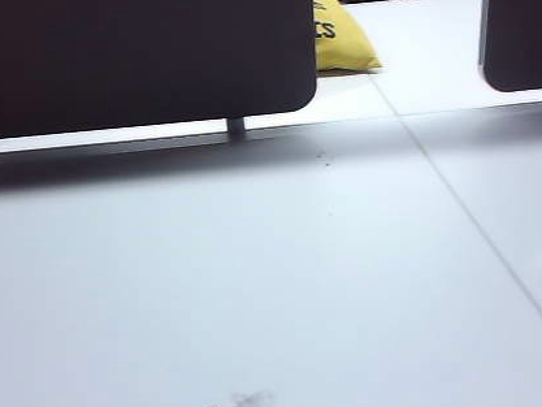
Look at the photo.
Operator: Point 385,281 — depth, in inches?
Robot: about 17.3 in
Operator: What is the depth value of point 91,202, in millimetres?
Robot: about 592 mm
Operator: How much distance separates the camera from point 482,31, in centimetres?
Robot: about 67.4 cm
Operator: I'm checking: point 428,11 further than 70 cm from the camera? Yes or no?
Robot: yes
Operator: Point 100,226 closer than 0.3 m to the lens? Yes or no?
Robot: no
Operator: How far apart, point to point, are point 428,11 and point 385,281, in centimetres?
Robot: about 98.9 cm
